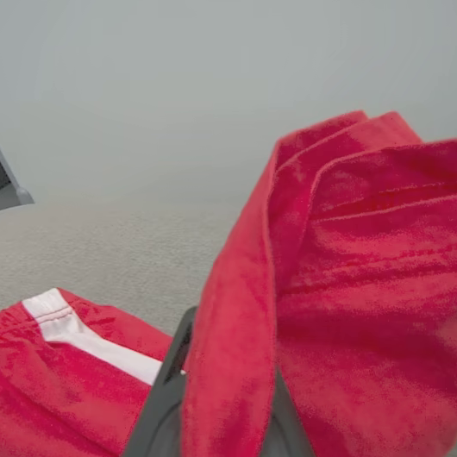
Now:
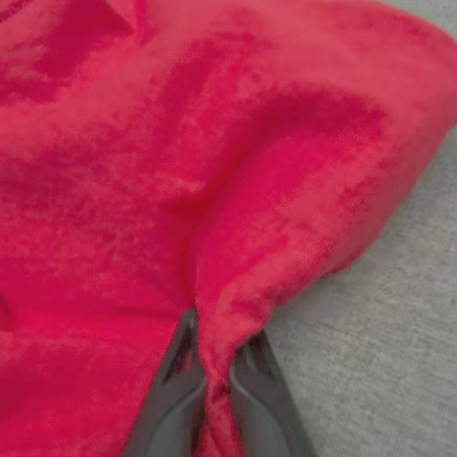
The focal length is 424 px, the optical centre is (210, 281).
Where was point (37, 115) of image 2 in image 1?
[81, 394]
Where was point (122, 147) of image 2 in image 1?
[129, 413]
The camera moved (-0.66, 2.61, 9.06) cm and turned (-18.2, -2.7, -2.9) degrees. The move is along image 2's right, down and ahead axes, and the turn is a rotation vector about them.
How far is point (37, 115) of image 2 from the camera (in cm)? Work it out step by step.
In image 1: (81, 394)
Lens distortion: small
With the camera's turn undone = (81, 394) rotated by (18.2, 2.7, 2.9) degrees = (104, 250)
Disparity in y = 250 - 115 = 135 px
Pixels from centre = 250 - 281 = -31 px
Depth = (focal length · move down - pixels from centre · move ahead) / disparity = (424 · 2.61 - (-31) · 9.06) / 135 = (1106.64 - (-280.86)) / 135 = 1387.5 / 135 = 10.3 cm
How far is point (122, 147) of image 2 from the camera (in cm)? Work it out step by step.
In image 1: (129, 413)
Lens distortion: small
With the camera's turn undone = (129, 413) rotated by (18.2, 2.7, 2.9) degrees = (150, 270)
Disparity in y = 270 - 147 = 123 px
Pixels from centre = 270 - 281 = -11 px
Depth = (focal length · move down - pixels from centre · move ahead) / disparity = (424 · 2.61 - (-11) · 9.06) / 123 = (1106.64 - (-99.66)) / 123 = 1206.3 / 123 = 9.8 cm
